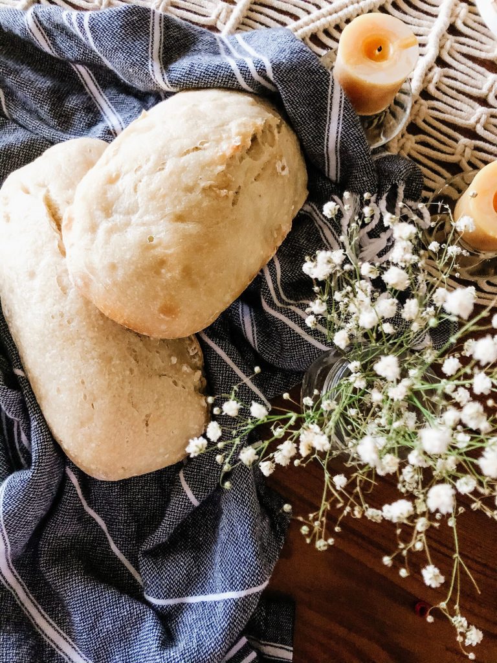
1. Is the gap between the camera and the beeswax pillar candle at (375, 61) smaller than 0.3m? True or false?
False
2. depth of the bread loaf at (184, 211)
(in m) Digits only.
0.666
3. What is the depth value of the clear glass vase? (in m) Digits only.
0.697
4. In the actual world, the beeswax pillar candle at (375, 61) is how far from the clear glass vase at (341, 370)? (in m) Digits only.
0.255
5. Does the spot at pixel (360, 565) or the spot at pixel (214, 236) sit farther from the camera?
spot at pixel (360, 565)
